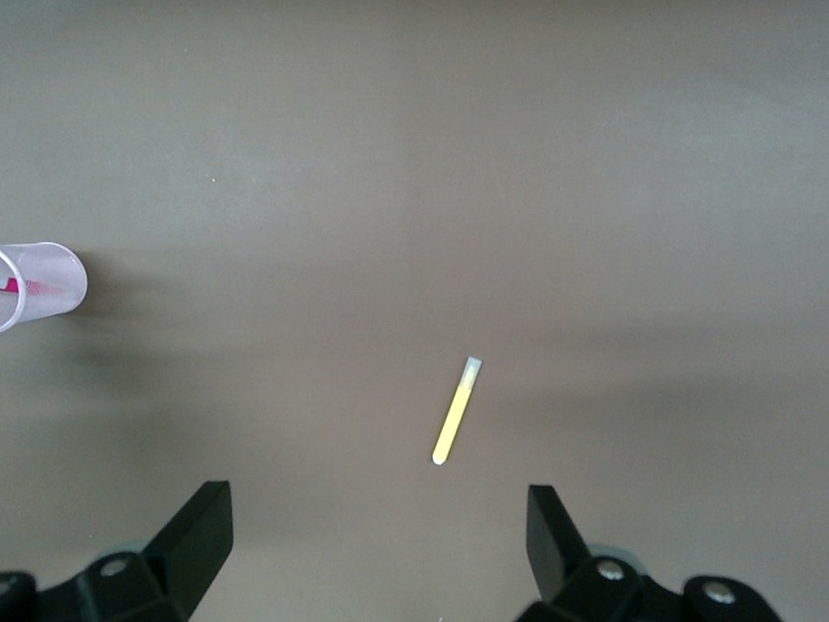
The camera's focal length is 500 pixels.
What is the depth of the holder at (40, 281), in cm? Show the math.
Actual size ≈ 8.2 cm
Edge pixels: (44, 242), (44, 318)
Apparent size = 318 - 242 = 76 px
Distance from the camera = focal length × actual size / apparent size = 500 × 8.2 / 76 = 53.9 cm
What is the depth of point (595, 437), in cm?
58.4
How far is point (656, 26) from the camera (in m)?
0.509
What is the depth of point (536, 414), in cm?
58.2
